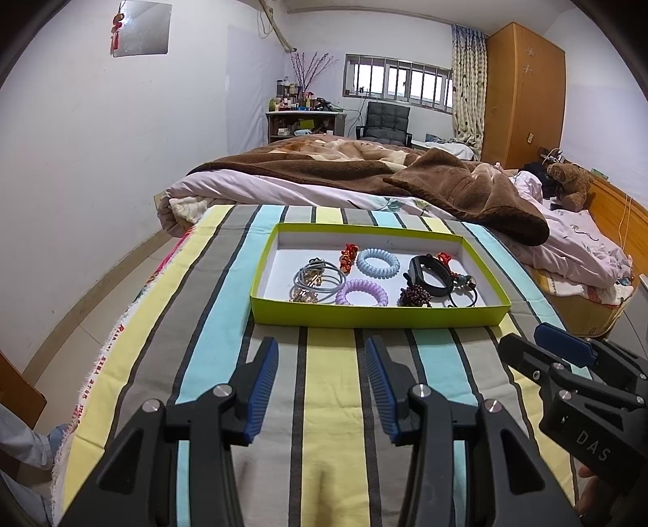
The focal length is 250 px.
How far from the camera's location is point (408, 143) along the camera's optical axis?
6.711 ft

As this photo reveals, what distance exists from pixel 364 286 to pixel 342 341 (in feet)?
0.25

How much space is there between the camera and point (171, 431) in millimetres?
59

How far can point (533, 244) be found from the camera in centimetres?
50.6

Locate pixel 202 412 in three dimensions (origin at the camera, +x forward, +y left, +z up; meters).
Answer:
(0.062, 0.036, -0.041)

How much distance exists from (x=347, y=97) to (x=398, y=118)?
608 millimetres

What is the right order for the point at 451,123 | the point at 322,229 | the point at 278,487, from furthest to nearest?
the point at 451,123
the point at 322,229
the point at 278,487

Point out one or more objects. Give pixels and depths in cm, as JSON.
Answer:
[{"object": "green tray", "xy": [376, 314], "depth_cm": 21.8}, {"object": "striped cloth", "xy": [324, 405], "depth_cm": 17.1}, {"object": "brown blanket", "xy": [445, 178], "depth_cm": 67.7}]

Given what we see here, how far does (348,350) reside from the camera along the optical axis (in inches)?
8.43

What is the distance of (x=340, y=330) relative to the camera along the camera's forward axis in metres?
0.23

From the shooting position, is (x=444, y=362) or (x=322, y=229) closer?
(x=444, y=362)

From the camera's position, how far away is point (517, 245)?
537 mm

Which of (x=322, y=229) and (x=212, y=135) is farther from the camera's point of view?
(x=212, y=135)

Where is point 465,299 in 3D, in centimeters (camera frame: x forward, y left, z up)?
(26.9, -17.9, -2.5)

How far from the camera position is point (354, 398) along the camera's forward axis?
0.578 feet

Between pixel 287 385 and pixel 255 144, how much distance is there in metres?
2.39

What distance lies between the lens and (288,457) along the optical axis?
13.7 cm

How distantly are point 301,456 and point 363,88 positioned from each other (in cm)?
299.4
